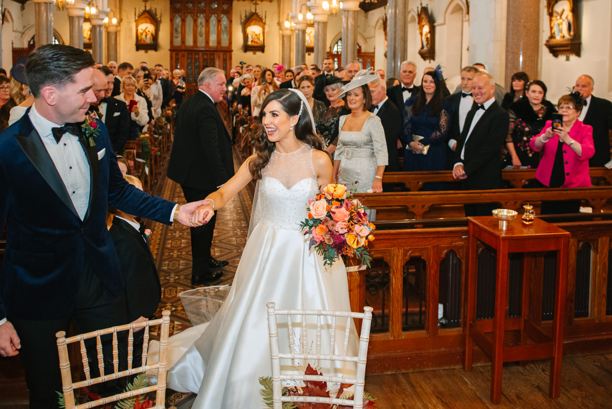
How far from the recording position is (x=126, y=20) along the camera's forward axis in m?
25.0

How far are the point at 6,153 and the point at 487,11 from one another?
6.58 m

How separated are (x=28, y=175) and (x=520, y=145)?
5196mm

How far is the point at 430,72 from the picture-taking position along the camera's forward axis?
6201mm

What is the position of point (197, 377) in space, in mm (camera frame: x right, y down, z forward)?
(-608, 967, 3476)

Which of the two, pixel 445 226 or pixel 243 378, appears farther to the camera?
pixel 445 226

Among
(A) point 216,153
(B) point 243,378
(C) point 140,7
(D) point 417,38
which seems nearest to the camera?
(B) point 243,378

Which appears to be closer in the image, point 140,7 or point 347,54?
point 347,54

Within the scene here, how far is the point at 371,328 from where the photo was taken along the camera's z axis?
4126 mm

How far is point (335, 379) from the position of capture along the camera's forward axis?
2158 millimetres

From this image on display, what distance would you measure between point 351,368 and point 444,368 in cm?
108

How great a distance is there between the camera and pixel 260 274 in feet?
10.2

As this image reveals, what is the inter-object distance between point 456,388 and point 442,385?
0.26 ft

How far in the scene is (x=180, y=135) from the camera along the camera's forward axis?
5209 millimetres

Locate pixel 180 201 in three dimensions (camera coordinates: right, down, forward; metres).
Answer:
(-1.77, -0.04, 8.68)

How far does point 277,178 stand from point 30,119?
52.1 inches

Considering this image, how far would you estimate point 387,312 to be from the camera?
183 inches

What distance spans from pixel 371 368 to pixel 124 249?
175 cm

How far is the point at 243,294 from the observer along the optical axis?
3088 millimetres

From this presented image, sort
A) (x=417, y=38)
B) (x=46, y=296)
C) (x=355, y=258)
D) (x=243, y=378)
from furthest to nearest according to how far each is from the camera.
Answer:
(x=417, y=38), (x=355, y=258), (x=243, y=378), (x=46, y=296)

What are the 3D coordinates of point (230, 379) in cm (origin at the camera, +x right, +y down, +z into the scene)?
(-36, 82, 293)

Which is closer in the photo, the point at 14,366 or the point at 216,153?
the point at 14,366

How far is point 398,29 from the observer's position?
36.9 feet
